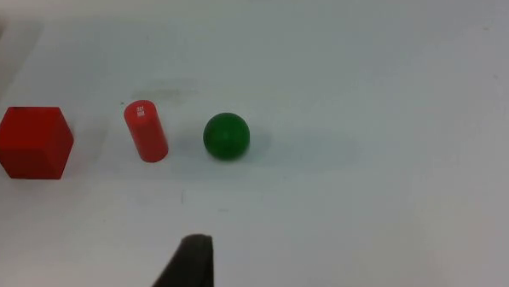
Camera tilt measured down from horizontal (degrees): 51°
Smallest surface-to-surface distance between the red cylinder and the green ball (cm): 4 cm
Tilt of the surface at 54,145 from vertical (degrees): 1°
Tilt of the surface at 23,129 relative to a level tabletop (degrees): 1°
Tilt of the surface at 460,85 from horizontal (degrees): 0°
